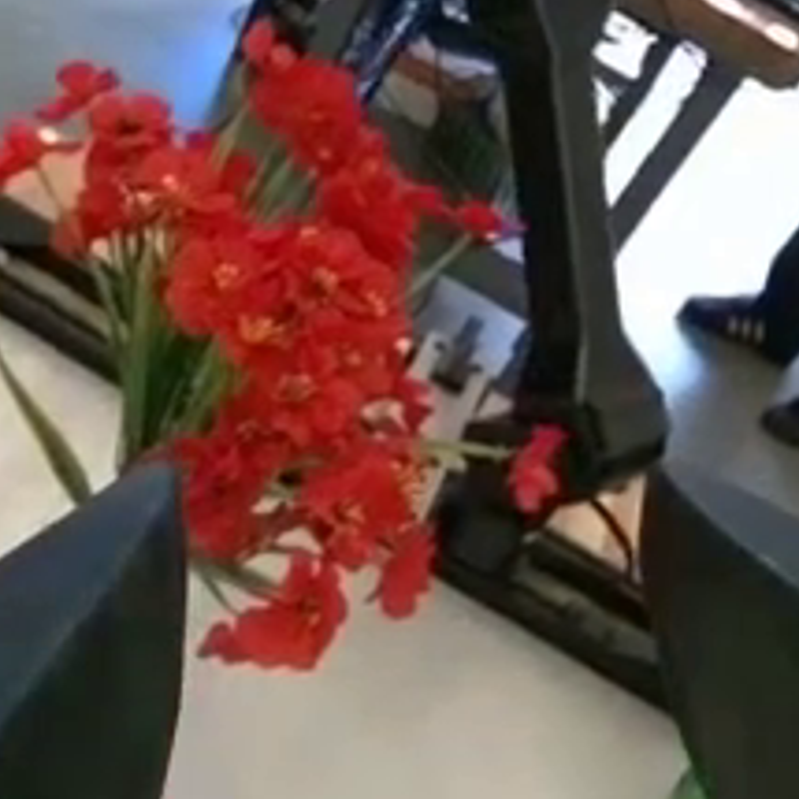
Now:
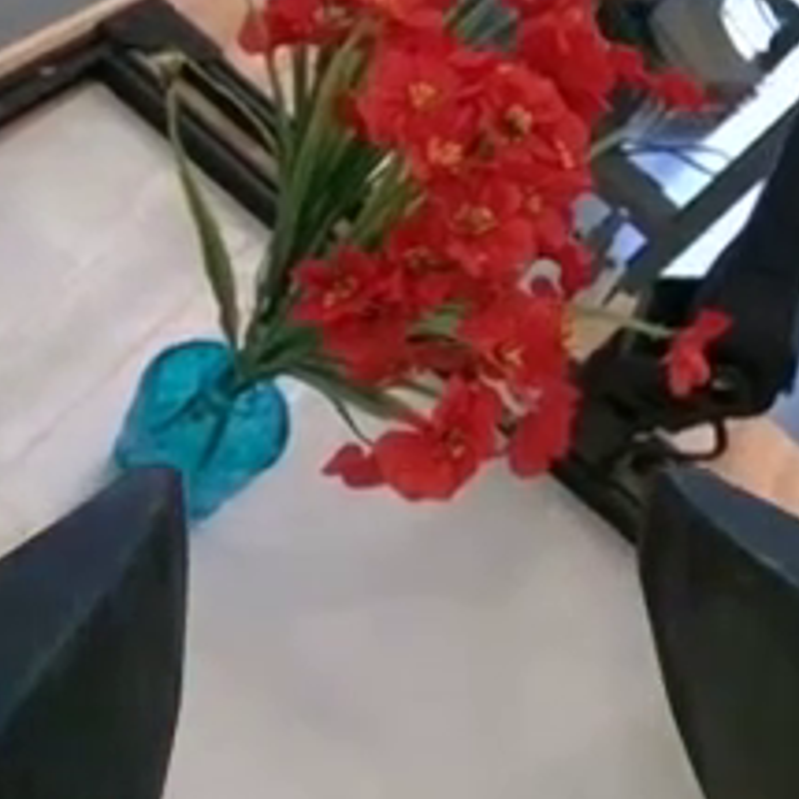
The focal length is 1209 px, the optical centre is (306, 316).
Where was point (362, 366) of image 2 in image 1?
[218, 543]
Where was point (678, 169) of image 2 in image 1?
hidden
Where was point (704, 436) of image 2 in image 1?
[594, 521]
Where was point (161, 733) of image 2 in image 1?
on the gripper
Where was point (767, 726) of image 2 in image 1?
on the gripper
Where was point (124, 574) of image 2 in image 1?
on the gripper
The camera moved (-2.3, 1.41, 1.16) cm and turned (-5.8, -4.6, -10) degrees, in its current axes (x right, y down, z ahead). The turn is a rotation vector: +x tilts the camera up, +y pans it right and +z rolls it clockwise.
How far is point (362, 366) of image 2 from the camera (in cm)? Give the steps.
Same point in image 1: (218, 543)
Lens distortion: small
With the camera's turn undone = (218, 543) rotated by (5.8, 4.6, 10) degrees = (288, 408)
Disparity in x = 288 − 362 = -74 px
Pixels from centre = 288 − 306 = -18 px
Depth = (focal length × move right − pixels from centre × move ahead) ÷ disparity = (1209 × (-2.3) − (-18) × 1.16) ÷ (-74) = (-2780.7 − (-20.88)) ÷ (-74) = -2759.82 ÷ (-74) = 37.3 cm
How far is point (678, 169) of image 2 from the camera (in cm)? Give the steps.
Same point in image 1: hidden, so can't triangulate
Depth ≈ 213.0 cm
